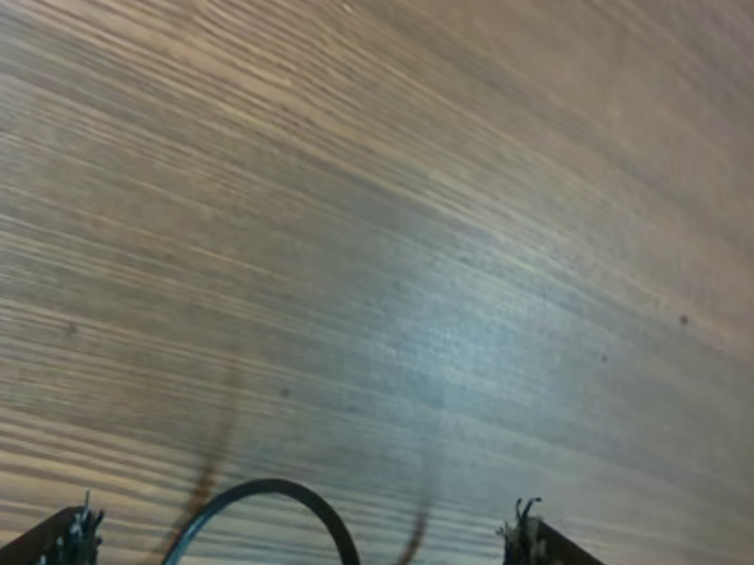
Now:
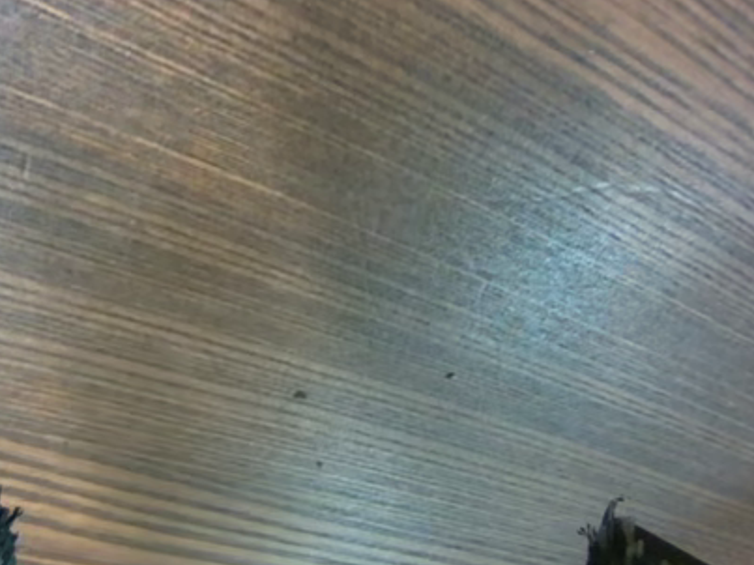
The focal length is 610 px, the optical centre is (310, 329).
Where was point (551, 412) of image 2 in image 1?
[437, 393]
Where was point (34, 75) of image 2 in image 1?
[140, 219]
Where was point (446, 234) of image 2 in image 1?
[359, 286]
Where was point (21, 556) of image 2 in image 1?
[113, 521]
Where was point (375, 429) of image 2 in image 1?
[331, 412]
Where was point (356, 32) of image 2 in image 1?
[301, 185]
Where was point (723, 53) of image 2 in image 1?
[490, 179]
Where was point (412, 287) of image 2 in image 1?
[344, 318]
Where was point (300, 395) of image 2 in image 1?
[285, 392]
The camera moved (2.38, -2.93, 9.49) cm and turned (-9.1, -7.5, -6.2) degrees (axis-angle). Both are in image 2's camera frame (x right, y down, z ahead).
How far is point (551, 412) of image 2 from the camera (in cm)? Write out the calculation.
In image 1: (437, 393)
Lens distortion: small
With the camera's turn undone = (437, 393) rotated by (9.1, 7.5, 6.2) degrees = (519, 315)
Disparity in y = 315 - 412 = -97 px
Pixels from centre = 315 - 329 = -14 px
Depth = (focal length * move down - pixels from centre * move ahead) / disparity = (610 * (-2.93) - (-14) * 9.49) / (-97) = (-1787.3 - (-132.86)) / (-97) = -1654.44 / (-97) = 17.1 cm
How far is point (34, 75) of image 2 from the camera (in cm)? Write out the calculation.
In image 1: (140, 219)
Lens distortion: small
With the camera's turn undone = (140, 219) rotated by (9.1, 7.5, 6.2) degrees = (236, 106)
Disparity in x = 236 - 34 = 202 px
Pixels from centre = 236 - 310 = -74 px
Depth = (focal length * move right - pixels from centre * move ahead) / disparity = (610 * 2.38 - (-74) * 9.49) / 202 = (1451.8 - (-702.26)) / 202 = 2154.06 / 202 = 10.7 cm
